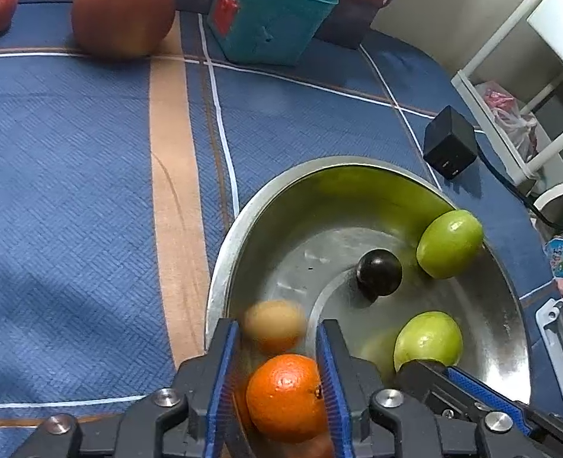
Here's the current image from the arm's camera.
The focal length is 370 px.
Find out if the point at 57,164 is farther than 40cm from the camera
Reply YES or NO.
NO

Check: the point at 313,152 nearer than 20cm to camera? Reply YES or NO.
NO

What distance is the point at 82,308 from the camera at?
That's 14.1cm.

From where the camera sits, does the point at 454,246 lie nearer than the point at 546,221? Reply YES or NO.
YES

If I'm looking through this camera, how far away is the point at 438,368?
Maybe 15.3cm.

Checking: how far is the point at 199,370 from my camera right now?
Around 9.1cm.

